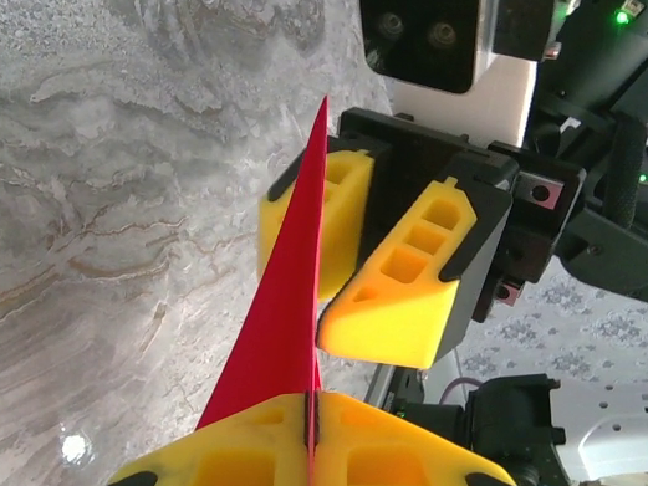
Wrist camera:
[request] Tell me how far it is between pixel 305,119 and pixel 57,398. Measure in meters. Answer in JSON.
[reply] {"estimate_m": 0.271}
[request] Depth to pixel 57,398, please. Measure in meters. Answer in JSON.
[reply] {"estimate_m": 0.169}
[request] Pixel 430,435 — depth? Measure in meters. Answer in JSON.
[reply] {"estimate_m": 0.072}
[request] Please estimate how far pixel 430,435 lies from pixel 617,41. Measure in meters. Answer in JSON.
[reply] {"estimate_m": 0.194}
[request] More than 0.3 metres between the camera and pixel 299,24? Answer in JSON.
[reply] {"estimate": true}
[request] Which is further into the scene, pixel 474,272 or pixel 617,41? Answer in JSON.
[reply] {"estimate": "pixel 617,41"}
